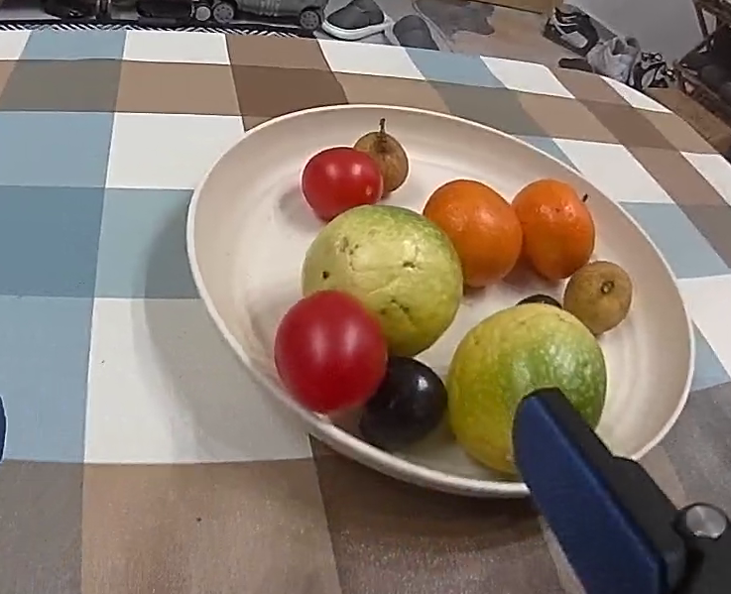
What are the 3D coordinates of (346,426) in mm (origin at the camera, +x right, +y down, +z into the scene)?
(-5, 38, 177)

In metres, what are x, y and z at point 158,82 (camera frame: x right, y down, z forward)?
(-0.114, -0.119, 0.310)

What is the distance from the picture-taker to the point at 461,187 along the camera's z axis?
0.744ft

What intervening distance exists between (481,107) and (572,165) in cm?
7.2

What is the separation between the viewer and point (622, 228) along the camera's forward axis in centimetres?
26.4

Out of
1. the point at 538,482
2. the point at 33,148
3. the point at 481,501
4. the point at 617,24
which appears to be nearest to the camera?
the point at 538,482

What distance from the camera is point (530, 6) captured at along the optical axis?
2274 mm

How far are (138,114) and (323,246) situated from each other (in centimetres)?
16.5

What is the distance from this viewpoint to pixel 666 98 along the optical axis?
140.3cm

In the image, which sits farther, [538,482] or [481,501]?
[481,501]

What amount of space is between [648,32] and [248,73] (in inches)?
82.12

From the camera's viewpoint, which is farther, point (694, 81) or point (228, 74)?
point (694, 81)

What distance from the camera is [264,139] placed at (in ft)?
0.80

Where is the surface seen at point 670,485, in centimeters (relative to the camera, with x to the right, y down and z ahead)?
(11.3, 7.1, 19.7)

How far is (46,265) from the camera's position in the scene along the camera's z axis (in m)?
0.20

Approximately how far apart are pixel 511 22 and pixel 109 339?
7.364 ft

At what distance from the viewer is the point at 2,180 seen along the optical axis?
0.734 ft

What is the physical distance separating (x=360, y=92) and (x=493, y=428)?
0.832 ft

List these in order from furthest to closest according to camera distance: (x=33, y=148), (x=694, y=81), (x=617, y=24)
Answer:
(x=617, y=24), (x=694, y=81), (x=33, y=148)

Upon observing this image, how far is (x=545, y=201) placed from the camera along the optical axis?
0.771 ft

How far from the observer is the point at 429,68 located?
404 millimetres

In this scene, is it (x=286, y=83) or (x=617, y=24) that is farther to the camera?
(x=617, y=24)

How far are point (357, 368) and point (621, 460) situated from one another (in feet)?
0.24
